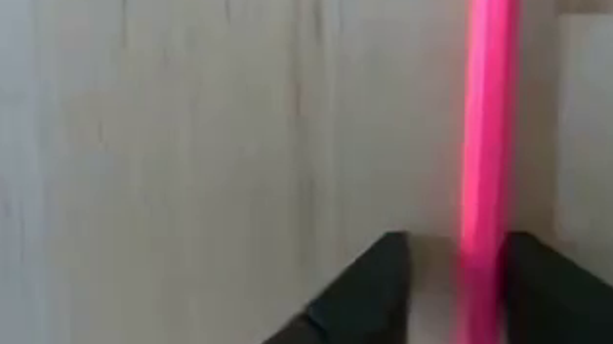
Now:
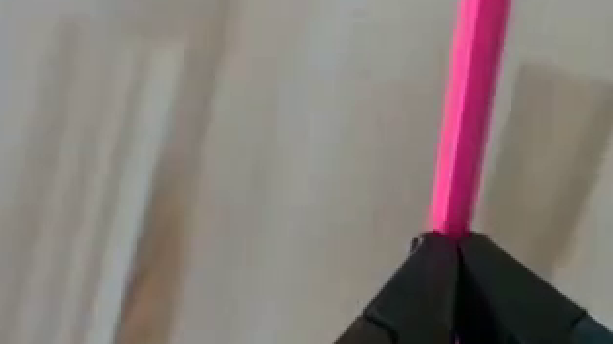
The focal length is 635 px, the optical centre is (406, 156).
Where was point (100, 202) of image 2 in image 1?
out of view
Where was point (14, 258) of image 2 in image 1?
out of view
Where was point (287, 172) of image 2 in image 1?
out of view
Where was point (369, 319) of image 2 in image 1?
on the gripper
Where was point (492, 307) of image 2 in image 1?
on the gripper
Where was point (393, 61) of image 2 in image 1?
out of view
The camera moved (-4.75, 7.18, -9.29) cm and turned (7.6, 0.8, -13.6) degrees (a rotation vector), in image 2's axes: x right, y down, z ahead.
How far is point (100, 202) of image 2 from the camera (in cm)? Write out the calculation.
Match in image 1: out of view, so can't triangulate
Estimated depth ≈ 18.0 cm
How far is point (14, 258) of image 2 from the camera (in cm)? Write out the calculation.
Match in image 1: out of view, so can't triangulate
Estimated depth ≈ 18.0 cm
